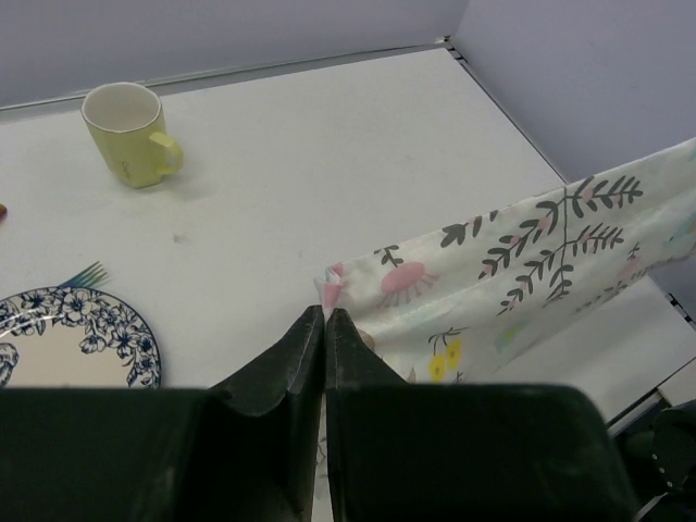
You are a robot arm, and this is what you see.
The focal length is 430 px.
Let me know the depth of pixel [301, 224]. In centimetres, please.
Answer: about 57.8 centimetres
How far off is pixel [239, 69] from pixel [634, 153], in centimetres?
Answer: about 66.2 centimetres
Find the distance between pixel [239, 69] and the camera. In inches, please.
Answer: about 28.4 inches
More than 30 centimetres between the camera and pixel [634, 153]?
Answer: yes
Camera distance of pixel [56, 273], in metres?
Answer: about 0.480 metres
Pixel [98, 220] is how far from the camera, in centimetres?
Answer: about 52.3 centimetres
